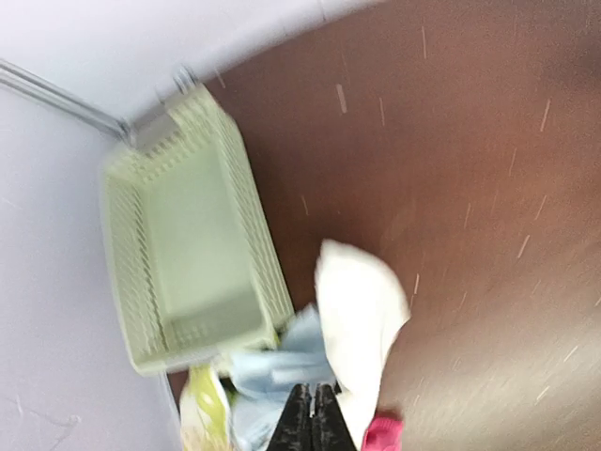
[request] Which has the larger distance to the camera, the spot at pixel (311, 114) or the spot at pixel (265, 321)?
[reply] The spot at pixel (311, 114).
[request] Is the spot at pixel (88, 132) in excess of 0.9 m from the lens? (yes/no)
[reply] No.
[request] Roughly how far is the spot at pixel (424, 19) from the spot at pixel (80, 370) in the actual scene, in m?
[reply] Around 0.698 m.
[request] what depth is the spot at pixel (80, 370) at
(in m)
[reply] Around 0.333 m.
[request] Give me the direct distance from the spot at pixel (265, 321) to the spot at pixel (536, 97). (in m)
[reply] Around 0.413 m.
